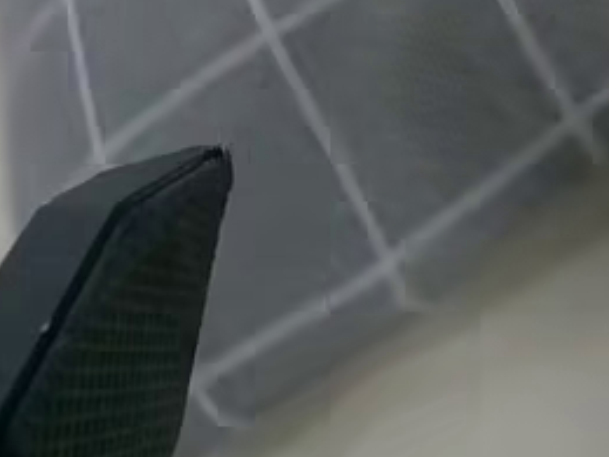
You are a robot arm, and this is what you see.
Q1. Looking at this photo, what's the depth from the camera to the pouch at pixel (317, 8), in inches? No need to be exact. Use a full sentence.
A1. The range from the camera to the pouch at pixel (317, 8) is 5 in.

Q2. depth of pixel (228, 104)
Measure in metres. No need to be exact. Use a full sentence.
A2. In this image, the depth of pixel (228, 104) is roughly 0.14 m.

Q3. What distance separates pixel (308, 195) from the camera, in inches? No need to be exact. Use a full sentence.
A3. The depth of pixel (308, 195) is 5 in.

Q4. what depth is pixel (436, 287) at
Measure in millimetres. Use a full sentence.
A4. The camera is separated from pixel (436, 287) by 118 mm.

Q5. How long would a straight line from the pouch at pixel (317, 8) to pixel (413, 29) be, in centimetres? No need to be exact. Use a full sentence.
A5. The distance separating the pouch at pixel (317, 8) and pixel (413, 29) is roughly 2 cm.

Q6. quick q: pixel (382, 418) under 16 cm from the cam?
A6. Yep

